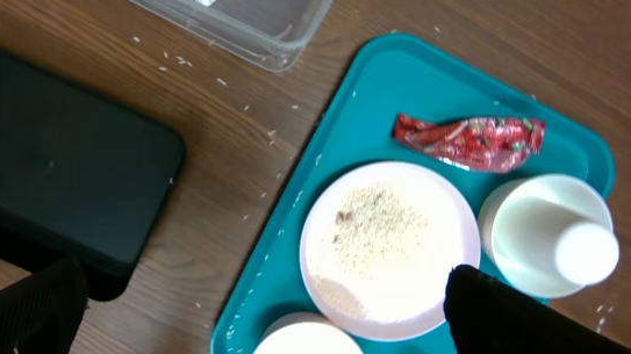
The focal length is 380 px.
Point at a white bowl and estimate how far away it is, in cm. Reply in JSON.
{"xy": [549, 239], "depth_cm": 32.7}
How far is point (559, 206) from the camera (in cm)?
35.1
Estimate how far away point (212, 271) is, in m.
0.406
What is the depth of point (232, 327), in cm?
40.5
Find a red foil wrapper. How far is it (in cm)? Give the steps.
Position in the image: (481, 144)
Edges: (467, 169), (469, 120)
Apparent size = sqrt((469 - 467)**2 + (169 - 120)**2) = 49 px
Actual size ~ 4.9 cm
Distance from the camera = focal length * actual size / apparent size = 380 * 4.9 / 49 = 38.0 cm
